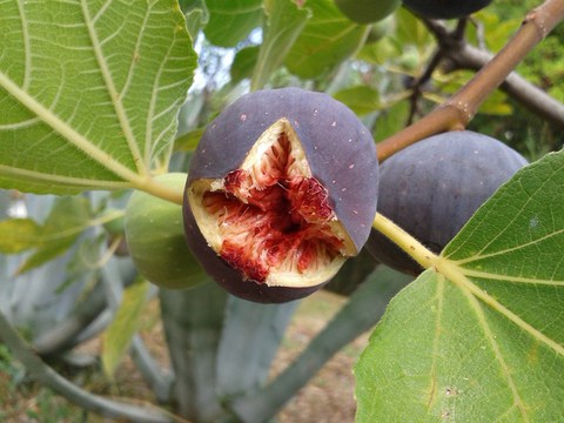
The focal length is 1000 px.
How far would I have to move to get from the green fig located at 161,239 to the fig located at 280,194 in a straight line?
6.0 centimeters.
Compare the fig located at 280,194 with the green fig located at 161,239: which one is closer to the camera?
The fig.
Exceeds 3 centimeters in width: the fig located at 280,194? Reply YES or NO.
YES.
